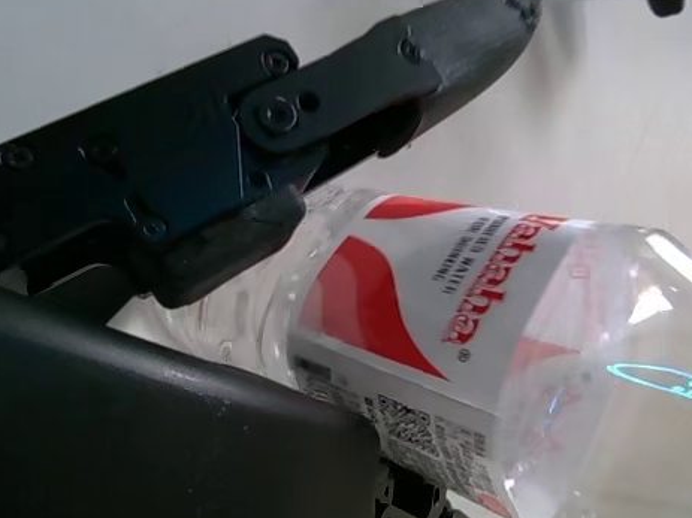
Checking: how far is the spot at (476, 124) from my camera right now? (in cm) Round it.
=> 29 cm
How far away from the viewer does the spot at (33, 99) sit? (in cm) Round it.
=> 14 cm
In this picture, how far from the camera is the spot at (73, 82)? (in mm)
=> 146 mm
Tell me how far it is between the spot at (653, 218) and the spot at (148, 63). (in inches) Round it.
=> 19 in
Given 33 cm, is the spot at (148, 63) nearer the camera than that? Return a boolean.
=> True
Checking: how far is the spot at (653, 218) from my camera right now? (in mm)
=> 525 mm
